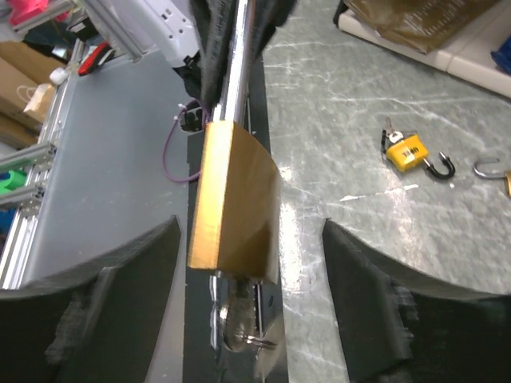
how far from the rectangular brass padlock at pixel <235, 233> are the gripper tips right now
2.3 in

